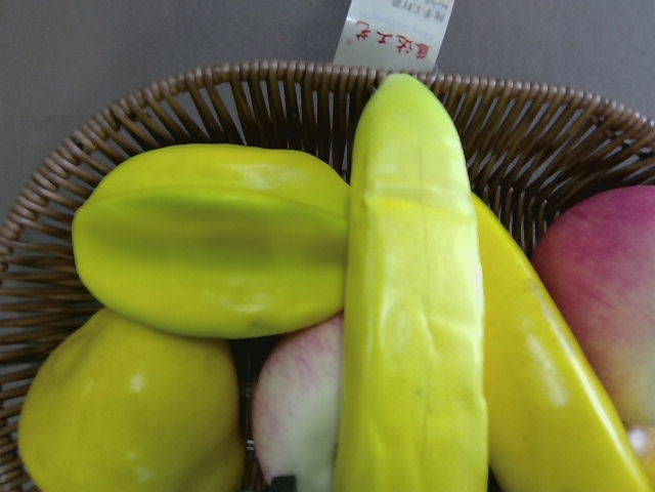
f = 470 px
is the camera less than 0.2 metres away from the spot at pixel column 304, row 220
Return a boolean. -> True
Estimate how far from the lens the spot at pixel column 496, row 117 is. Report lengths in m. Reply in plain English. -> In camera coordinates, the spot at pixel column 496, row 117 has a depth of 0.179 metres.
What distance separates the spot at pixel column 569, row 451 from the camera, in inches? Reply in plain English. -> From the lens, the spot at pixel column 569, row 451 is about 5.1 inches away.
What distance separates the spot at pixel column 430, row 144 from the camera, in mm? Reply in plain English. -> From where the picture was taken, the spot at pixel column 430, row 144 is about 136 millimetres away.
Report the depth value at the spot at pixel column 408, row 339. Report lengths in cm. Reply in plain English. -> The distance between the lens and the spot at pixel column 408, row 339 is 11.6 centimetres.
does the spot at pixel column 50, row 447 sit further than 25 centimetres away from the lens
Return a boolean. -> False
